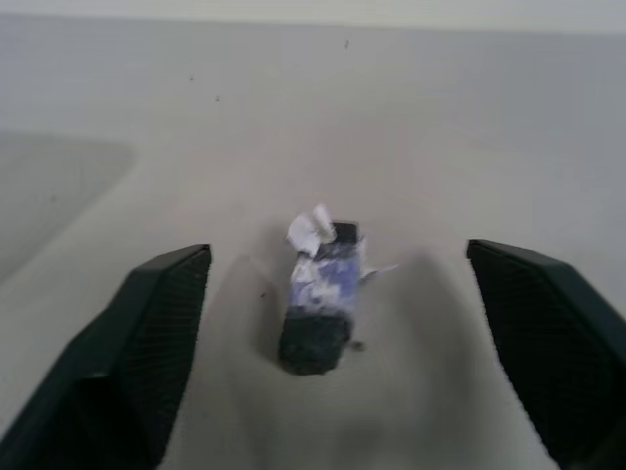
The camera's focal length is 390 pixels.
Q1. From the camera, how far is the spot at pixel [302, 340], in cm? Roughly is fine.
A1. 9

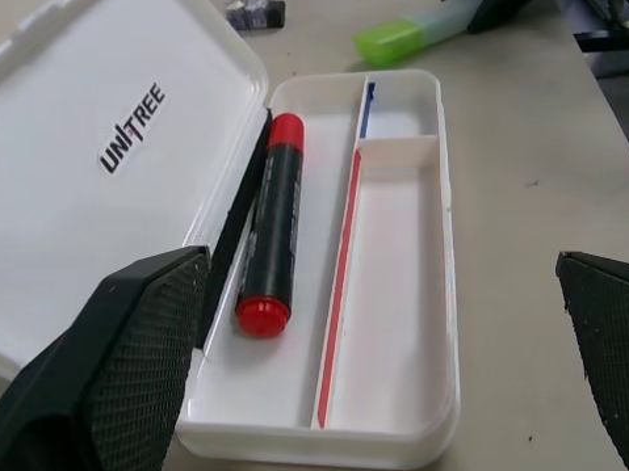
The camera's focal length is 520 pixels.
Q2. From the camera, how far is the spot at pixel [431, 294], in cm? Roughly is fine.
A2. 18

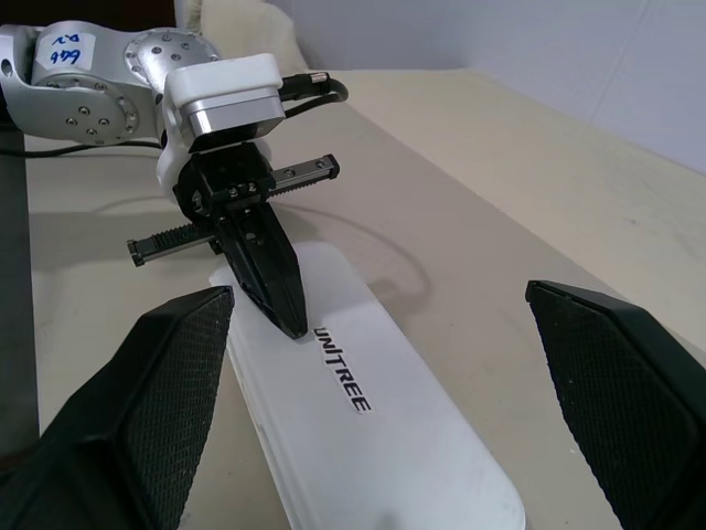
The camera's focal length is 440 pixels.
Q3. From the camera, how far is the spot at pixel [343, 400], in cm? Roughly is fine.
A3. 21

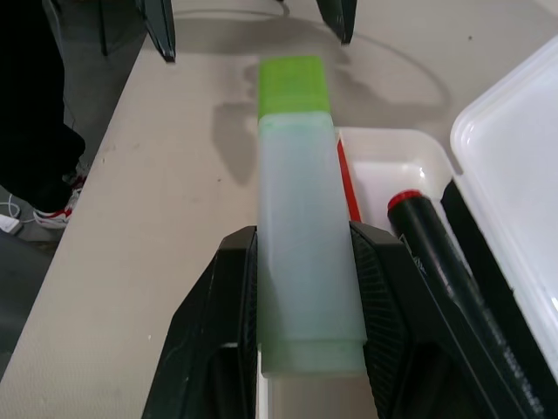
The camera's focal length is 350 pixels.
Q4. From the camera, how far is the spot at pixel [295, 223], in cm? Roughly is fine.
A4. 9

